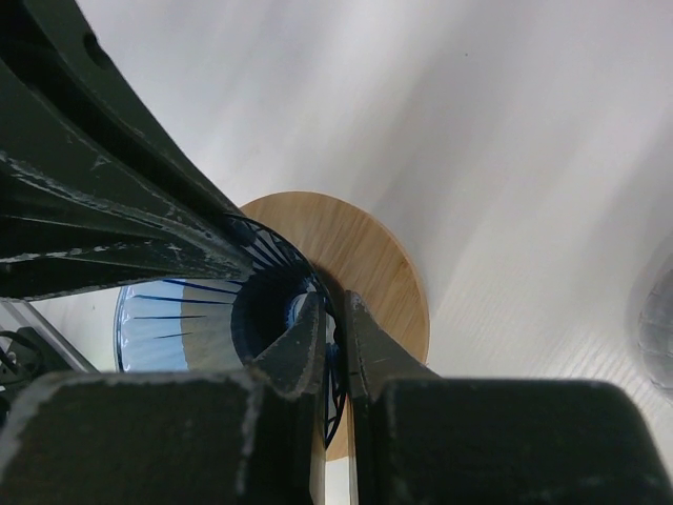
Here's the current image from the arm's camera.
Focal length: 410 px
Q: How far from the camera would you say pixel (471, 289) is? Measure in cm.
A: Roughly 29 centimeters.
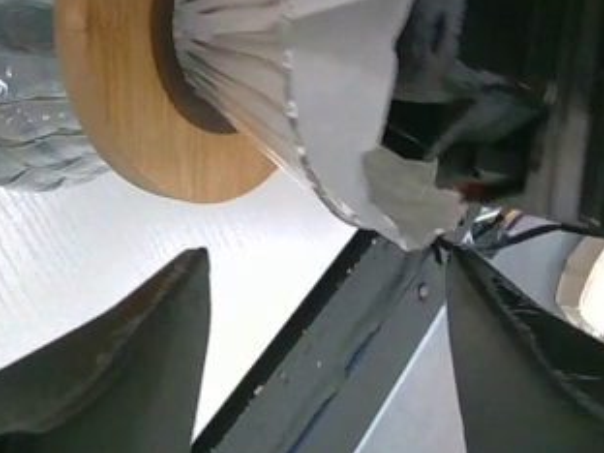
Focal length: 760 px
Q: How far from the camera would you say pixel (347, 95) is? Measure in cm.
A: Roughly 15 centimeters.
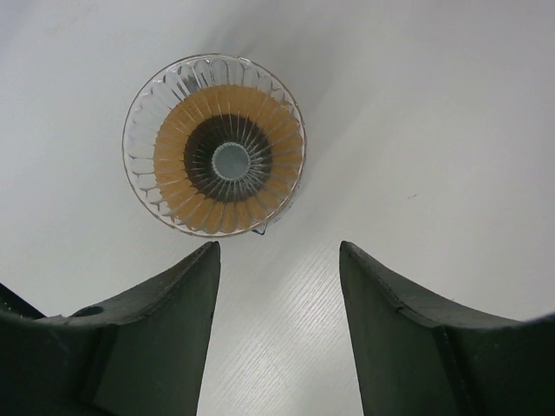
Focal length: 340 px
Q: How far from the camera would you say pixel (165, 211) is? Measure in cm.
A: Roughly 19 centimeters.
